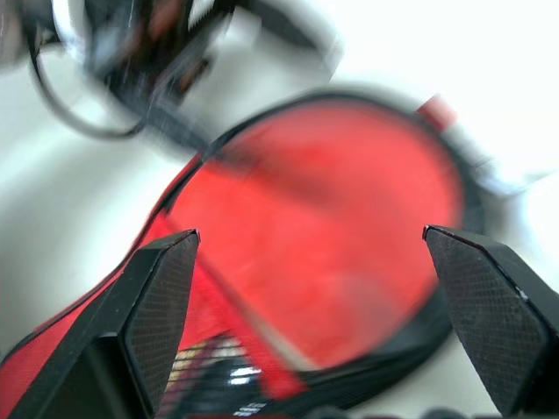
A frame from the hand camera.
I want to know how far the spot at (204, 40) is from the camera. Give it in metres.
about 0.192 m

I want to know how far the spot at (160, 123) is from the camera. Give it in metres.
about 0.173 m

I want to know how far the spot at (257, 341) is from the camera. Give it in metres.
about 0.165 m

